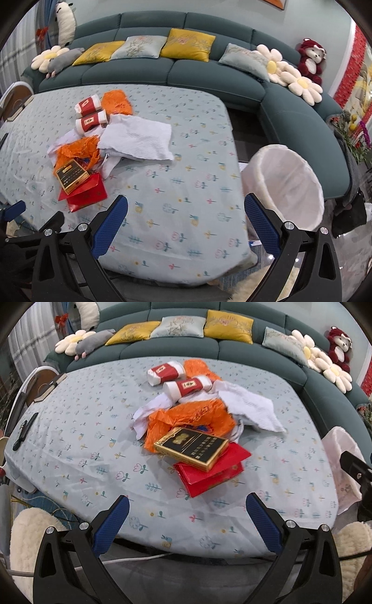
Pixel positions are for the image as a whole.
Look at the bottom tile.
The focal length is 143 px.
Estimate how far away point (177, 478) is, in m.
0.207
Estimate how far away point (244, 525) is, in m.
0.166
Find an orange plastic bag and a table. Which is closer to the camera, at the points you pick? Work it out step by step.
Orange plastic bag: pixel (192, 416), depth: about 23.3 cm
Table: pixel (81, 431), depth: about 25.9 cm
Depths: 23.3 < 25.9
Answer: orange plastic bag
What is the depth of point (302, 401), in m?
0.773
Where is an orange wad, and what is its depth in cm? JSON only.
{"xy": [197, 368], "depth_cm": 35.5}
